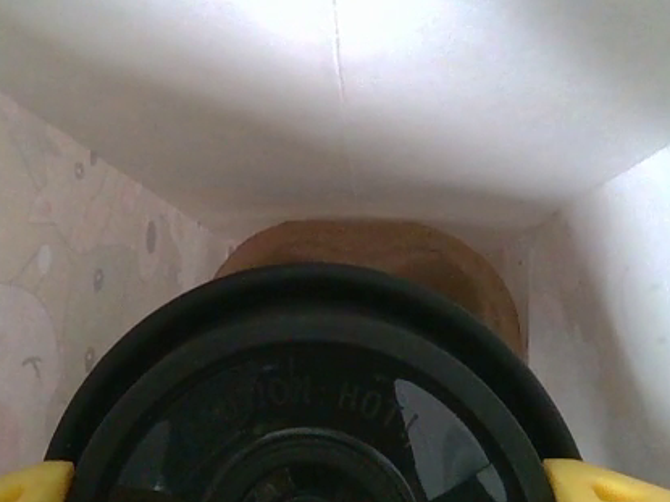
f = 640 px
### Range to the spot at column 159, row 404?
82 mm.

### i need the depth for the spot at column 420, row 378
84 mm.

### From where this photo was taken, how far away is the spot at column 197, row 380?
83 mm.

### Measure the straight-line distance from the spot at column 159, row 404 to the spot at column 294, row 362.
19 mm.

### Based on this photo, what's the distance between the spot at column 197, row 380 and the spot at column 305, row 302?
19 mm.

